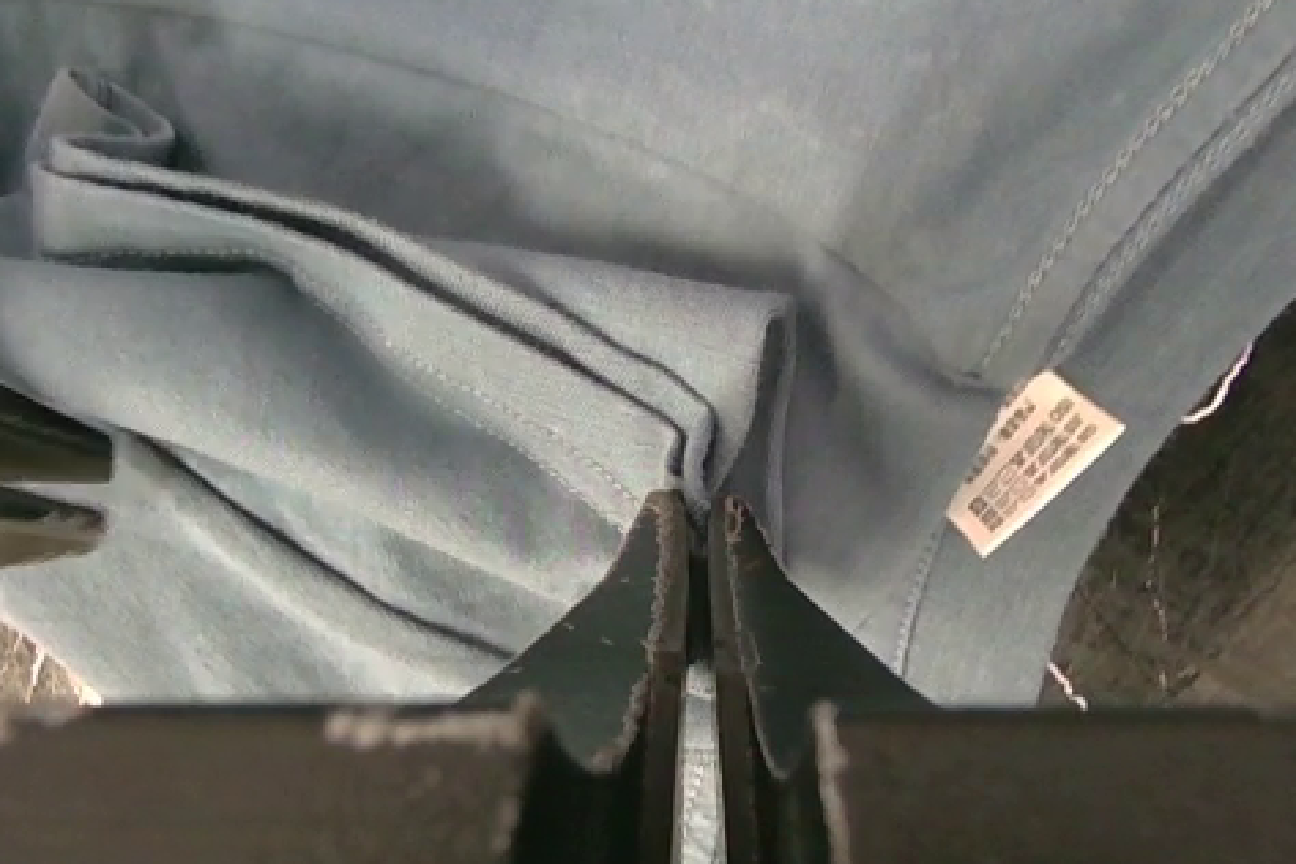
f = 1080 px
How long do you think the small white label is?
a: 1.2 cm
b: 0.3 cm
c: 0.6 cm
d: 2.5 cm
-> d
For a two-finger grasp, how wide is the small white label?
-> 1.2 cm
